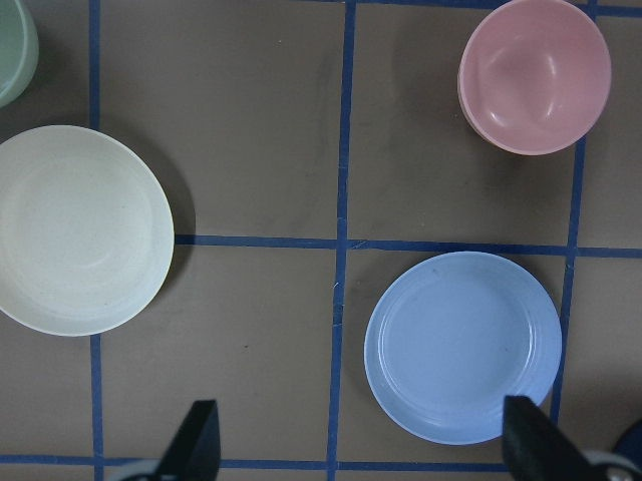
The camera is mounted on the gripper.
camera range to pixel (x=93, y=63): 450 mm
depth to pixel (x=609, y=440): 509 mm
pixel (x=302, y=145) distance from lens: 465 mm
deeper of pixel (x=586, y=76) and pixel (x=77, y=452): pixel (x=77, y=452)
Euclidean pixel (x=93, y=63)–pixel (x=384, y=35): 283 mm
